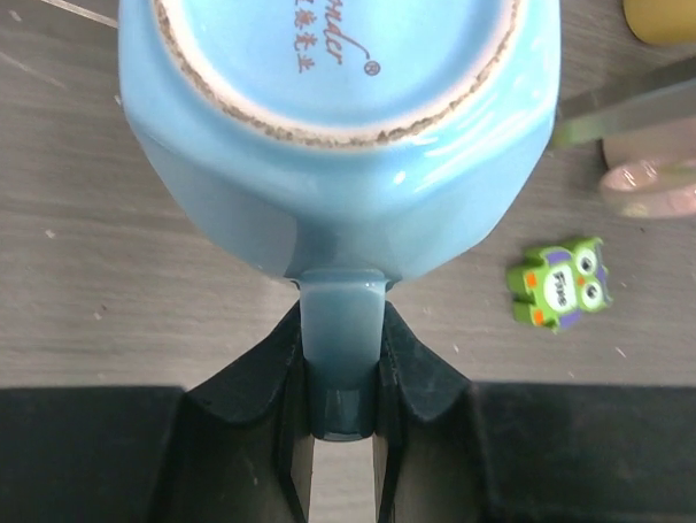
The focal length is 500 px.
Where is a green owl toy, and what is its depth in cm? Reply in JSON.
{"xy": [558, 282], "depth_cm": 32.2}
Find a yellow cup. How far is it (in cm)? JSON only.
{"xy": [686, 6], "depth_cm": 31.5}
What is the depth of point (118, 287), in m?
0.249
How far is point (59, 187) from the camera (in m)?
0.238
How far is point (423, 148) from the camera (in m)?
0.061
